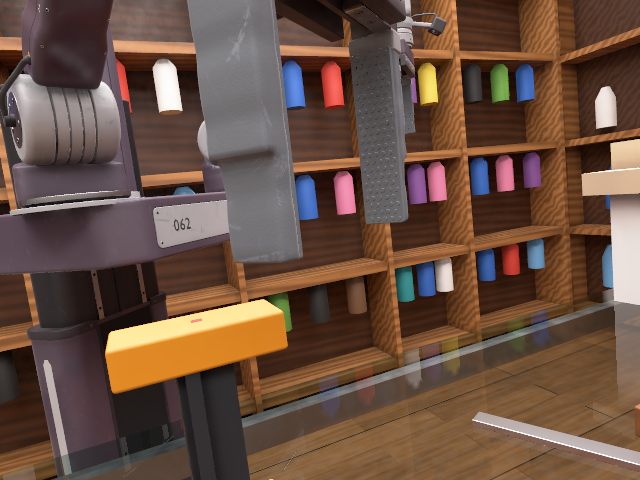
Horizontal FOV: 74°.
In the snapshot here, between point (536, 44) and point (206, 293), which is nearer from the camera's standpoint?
point (206, 293)

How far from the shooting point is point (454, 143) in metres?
2.470

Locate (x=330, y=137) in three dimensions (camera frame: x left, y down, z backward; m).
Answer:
(-0.058, -0.568, -2.367)

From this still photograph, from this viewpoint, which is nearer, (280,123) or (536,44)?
(280,123)

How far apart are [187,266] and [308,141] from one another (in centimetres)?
91.3

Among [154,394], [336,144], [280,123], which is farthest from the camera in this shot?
[336,144]

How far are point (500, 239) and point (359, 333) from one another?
1.029m

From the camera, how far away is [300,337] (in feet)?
7.743

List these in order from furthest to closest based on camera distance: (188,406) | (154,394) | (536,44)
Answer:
(536,44) > (154,394) > (188,406)

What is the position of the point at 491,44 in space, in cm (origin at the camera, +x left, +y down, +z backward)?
(-112.1, -127.8, -279.3)

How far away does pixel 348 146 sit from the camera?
241.5 cm

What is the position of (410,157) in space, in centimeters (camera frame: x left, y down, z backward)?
(-48.7, -44.4, -230.1)

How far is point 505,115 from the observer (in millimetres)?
2875

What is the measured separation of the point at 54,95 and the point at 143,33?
174.8cm

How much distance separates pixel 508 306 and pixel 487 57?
5.383 ft

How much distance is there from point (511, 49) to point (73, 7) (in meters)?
3.067

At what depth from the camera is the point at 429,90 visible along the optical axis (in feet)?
7.783

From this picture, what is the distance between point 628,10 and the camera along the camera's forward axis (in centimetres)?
252.9

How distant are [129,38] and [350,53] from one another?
2069 millimetres

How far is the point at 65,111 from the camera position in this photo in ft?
1.602

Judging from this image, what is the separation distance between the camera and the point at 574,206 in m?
2.928

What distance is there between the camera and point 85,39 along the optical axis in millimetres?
453

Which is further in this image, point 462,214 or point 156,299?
point 462,214
